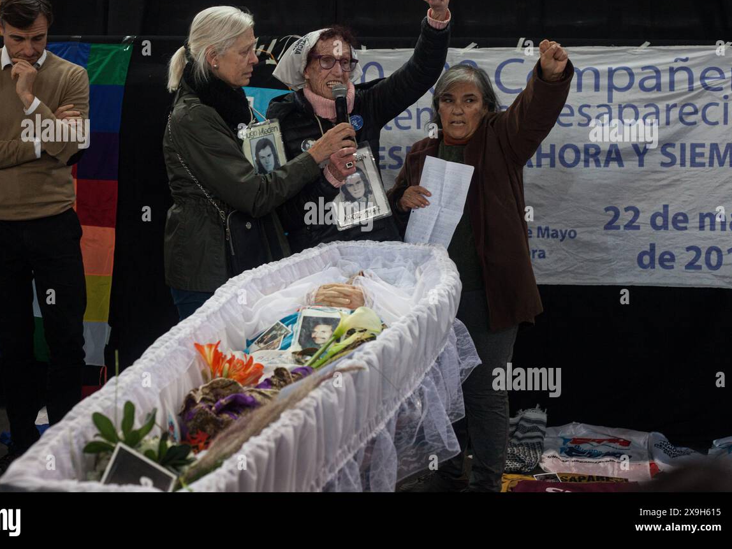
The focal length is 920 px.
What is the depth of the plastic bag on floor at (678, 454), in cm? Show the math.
Endpoints: (650, 433), (700, 457)
Physical span ≈ 25.2 cm
Span in pixels = √((700 − 650)² + (457 − 433)²) = 55 px
Depth = focal length × physical span ÷ span in pixels = 920 × 25.2 ÷ 55 = 421.5 cm
